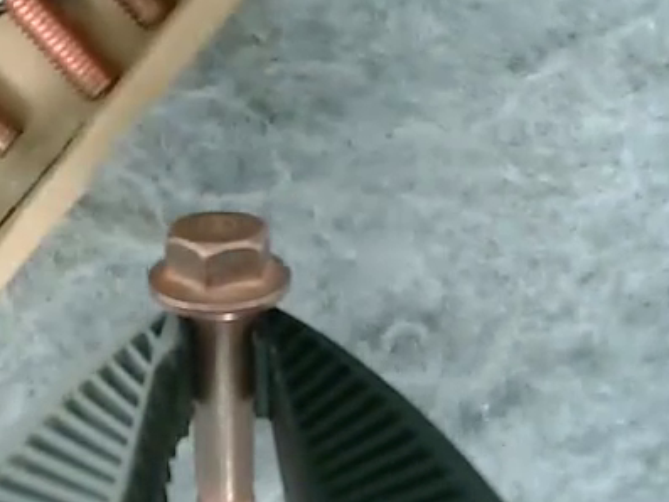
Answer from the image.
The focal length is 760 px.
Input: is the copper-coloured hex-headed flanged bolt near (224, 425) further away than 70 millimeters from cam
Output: yes
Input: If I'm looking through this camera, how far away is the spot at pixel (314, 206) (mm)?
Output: 175 millimeters
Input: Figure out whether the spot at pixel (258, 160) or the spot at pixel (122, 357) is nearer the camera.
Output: the spot at pixel (122, 357)
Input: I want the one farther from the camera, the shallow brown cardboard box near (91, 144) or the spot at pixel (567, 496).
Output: the spot at pixel (567, 496)
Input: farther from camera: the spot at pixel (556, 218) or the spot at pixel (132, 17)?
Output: the spot at pixel (556, 218)
